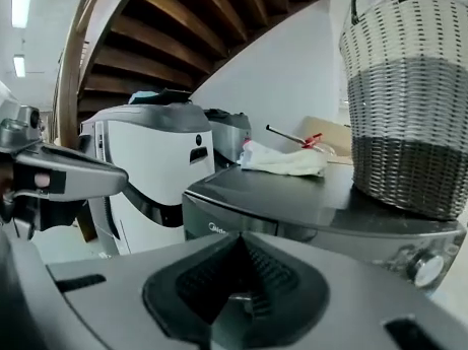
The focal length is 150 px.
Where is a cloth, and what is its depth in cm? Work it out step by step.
Pixel: (258, 157)
Edge pixels: (241, 154), (326, 166)
Apparent size = √((326 - 241)² + (166 - 154)²) = 86 px
Physical size ≈ 28.8 cm
Distance from the camera = focal length × physical size / apparent size = 150 × 28.8 / 86 = 50.2 cm
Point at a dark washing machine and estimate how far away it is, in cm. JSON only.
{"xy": [325, 213], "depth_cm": 22.9}
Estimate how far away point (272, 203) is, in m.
0.267
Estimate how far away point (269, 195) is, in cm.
30.2
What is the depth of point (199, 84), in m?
1.730
